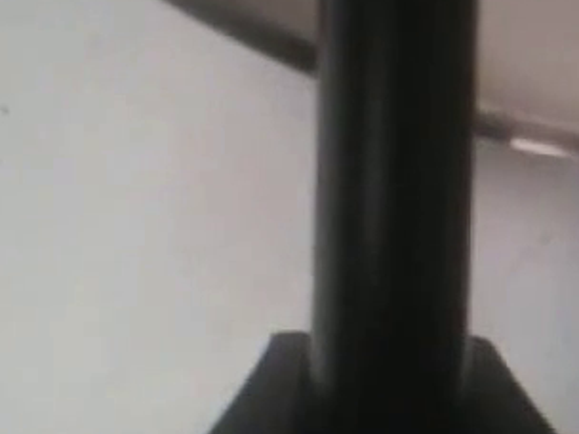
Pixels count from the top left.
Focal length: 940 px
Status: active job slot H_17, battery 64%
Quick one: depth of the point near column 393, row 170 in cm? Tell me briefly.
Approximately 9.5 cm.

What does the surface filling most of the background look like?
It is a plain, pale, whitish surface.

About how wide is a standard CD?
About 12 cm

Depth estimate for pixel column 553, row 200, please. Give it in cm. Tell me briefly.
12.9 cm from the camera.

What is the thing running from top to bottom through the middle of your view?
A thick black cylinder-like bar

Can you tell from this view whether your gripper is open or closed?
No, this view doesn't show clearly whether the gripper is open or closed.

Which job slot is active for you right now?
H_17

